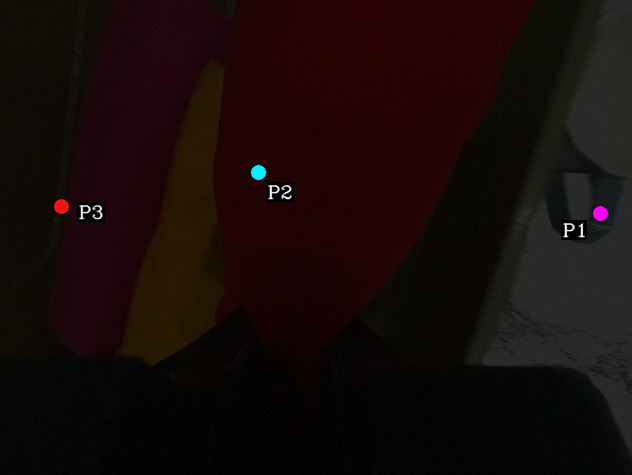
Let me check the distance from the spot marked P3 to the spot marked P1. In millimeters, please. 393 millimetres
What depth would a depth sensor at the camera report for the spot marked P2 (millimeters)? 85 millimetres
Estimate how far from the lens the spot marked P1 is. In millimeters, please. 284 millimetres
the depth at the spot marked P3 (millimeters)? 271 millimetres
